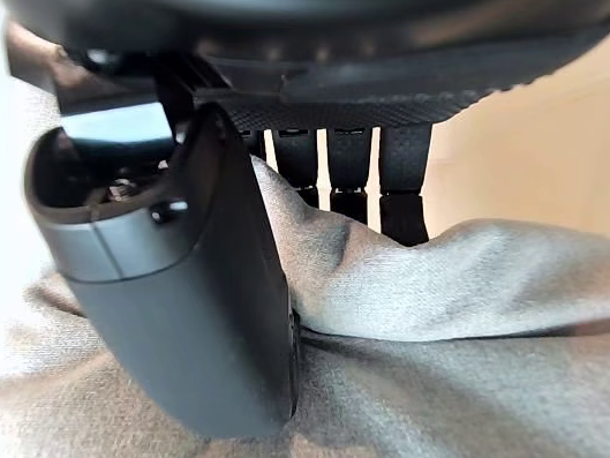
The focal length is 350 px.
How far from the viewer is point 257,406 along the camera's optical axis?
0.076 meters

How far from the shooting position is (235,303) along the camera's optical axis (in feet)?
0.203

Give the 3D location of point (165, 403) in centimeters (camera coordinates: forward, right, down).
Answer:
(7.0, -2.7, 3.4)

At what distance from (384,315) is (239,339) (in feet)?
0.140

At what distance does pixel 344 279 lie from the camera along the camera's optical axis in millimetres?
88

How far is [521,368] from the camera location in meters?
0.095

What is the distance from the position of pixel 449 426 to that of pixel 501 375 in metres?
0.020

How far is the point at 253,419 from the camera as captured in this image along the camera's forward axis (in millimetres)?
77

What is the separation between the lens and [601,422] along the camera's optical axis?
3.29 inches

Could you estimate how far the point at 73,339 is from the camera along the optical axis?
10.8 cm

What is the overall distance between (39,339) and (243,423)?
0.073m

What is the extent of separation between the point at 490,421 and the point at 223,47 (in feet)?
0.336

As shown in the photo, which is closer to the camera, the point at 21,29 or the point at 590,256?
the point at 21,29

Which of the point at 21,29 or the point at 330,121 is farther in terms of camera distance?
the point at 330,121

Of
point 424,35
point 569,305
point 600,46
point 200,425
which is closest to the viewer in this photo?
point 424,35

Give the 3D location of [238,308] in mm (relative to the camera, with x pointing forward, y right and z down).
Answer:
(62, -12, 14)

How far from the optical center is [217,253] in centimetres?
5.5
